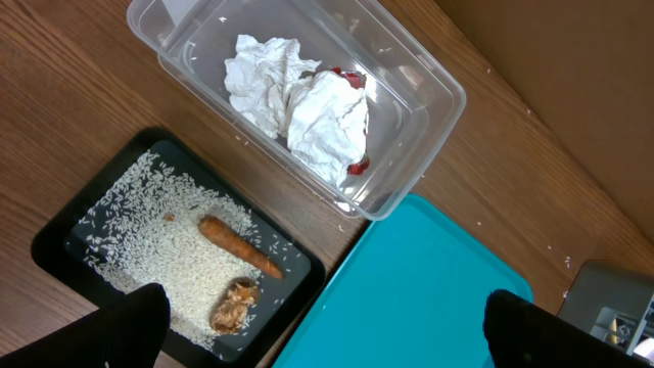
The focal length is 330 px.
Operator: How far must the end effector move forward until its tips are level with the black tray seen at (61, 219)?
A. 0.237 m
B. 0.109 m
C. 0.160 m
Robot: A. 0.237 m
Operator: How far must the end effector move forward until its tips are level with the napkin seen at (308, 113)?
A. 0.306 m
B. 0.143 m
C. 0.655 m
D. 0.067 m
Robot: A. 0.306 m
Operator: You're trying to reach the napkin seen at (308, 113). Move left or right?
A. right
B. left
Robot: B. left
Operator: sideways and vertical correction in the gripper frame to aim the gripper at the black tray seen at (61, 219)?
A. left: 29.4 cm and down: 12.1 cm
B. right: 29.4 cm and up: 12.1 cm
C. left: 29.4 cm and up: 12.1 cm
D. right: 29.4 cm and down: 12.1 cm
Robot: A. left: 29.4 cm and down: 12.1 cm
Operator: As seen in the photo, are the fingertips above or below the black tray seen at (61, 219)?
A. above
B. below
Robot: B. below
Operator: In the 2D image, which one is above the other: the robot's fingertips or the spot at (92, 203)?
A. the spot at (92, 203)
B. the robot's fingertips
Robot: A. the spot at (92, 203)
